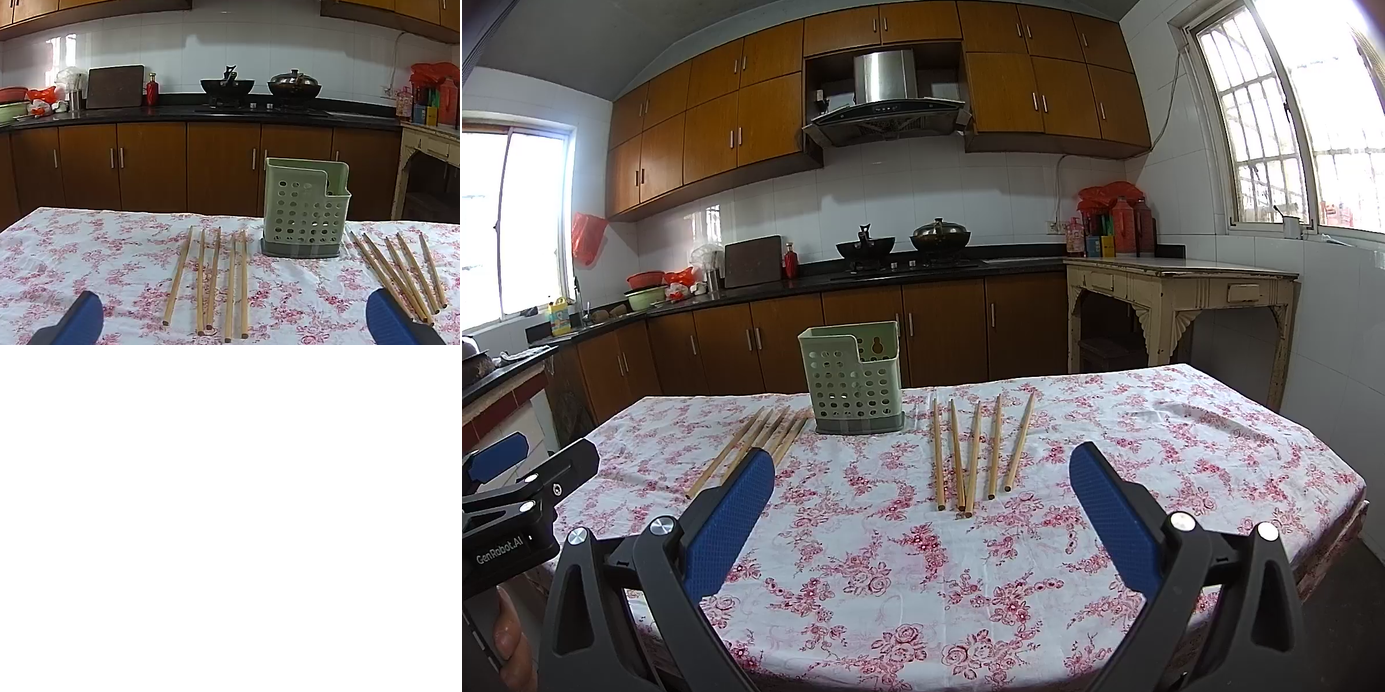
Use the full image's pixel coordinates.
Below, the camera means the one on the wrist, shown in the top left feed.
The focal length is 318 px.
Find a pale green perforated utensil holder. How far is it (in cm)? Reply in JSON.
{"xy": [304, 208], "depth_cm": 45.6}
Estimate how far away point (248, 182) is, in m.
1.66
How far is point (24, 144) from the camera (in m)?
1.57
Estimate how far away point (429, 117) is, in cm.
183.0
